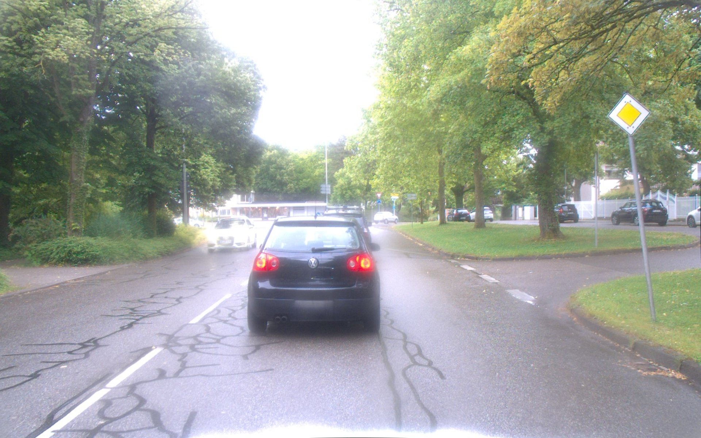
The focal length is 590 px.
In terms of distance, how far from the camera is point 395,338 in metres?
7.25

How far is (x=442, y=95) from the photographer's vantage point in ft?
65.2

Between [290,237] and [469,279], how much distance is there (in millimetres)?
7556

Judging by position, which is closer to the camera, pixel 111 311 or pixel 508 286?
pixel 111 311

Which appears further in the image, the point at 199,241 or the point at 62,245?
the point at 199,241

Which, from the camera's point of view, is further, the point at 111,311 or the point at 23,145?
the point at 23,145

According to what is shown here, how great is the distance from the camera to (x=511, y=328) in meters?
8.19

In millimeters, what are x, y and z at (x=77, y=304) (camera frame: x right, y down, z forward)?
(-5071, 1542, 10747)

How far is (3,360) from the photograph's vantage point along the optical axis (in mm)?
6450

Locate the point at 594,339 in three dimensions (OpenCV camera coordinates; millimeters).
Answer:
(3081, 1531, 7608)

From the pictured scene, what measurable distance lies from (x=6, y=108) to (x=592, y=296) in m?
22.0

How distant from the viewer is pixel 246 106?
28.9 m

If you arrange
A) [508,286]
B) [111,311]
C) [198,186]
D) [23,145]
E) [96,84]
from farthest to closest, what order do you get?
1. [198,186]
2. [23,145]
3. [96,84]
4. [508,286]
5. [111,311]

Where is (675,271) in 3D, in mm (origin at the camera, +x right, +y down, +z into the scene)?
(6511, 1092, 12036)

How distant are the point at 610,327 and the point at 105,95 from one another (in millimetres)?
21918

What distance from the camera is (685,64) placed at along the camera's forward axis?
1316 cm

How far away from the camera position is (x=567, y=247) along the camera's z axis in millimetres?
19390

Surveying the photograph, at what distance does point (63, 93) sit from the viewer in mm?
21239

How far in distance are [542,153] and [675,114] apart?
4704 mm

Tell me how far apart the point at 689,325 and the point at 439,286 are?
5774mm

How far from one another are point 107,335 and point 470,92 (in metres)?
14.7

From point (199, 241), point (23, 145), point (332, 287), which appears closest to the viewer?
point (332, 287)

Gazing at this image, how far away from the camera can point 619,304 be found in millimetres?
9002
